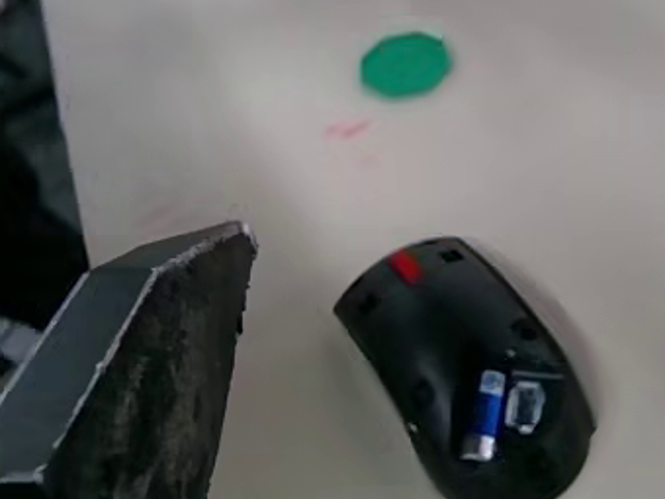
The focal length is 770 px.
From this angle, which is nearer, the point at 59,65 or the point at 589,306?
the point at 589,306

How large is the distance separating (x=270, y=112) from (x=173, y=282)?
31.3 cm

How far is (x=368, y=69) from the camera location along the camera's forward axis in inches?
15.06

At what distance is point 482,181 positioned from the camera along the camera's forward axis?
319mm

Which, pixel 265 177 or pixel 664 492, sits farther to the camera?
pixel 265 177

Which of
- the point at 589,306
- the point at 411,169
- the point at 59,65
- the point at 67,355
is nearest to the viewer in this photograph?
the point at 67,355

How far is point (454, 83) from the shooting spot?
0.36 m

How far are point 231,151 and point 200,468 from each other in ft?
0.98

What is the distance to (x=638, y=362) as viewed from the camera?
25.0 cm

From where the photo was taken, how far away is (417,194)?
32.4 centimetres

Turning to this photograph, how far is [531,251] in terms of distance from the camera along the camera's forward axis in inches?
11.44

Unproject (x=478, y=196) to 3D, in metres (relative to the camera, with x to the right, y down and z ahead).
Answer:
(0.060, -0.022, 0.314)

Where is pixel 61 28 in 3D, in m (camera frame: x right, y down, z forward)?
(-0.164, -0.135, 0.485)

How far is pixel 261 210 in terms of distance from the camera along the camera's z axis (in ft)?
1.13

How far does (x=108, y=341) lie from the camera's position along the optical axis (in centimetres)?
6.8

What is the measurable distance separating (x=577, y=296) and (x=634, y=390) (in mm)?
41

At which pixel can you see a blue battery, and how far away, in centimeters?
(482,419), 23.3 centimeters
